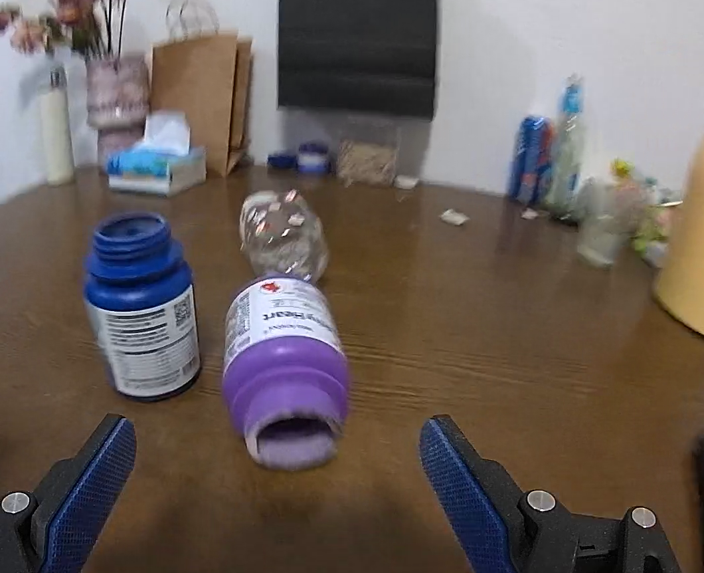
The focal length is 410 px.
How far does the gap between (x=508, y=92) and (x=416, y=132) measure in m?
0.200

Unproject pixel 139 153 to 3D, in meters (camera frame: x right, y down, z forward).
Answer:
(-0.320, -0.211, 0.544)

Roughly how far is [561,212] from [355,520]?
0.688 m

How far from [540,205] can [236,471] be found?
2.350 feet

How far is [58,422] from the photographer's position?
178mm

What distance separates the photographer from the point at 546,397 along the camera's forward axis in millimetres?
252

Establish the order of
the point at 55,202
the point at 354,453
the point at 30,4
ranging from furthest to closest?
the point at 30,4 → the point at 55,202 → the point at 354,453

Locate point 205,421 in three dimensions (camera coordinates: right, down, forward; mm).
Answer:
(-78, 74, 203)

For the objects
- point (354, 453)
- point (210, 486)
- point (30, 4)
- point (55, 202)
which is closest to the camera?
point (210, 486)

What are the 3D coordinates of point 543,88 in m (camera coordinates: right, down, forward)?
(0.379, -0.370, 0.651)

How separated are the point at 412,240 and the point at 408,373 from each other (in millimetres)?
234

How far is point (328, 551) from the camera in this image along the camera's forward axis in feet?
0.487

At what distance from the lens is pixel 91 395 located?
20.1 centimetres

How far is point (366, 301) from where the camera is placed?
0.337 metres

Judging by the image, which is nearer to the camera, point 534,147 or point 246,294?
point 246,294

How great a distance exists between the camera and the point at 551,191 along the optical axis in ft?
2.277

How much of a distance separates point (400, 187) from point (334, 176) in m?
0.120

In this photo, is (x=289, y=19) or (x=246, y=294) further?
(x=289, y=19)

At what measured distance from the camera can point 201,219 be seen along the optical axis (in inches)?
18.39

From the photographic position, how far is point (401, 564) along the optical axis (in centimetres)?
14.6

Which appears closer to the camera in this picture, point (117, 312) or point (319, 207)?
point (117, 312)

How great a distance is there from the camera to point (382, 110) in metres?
0.587

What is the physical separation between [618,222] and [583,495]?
42.0cm
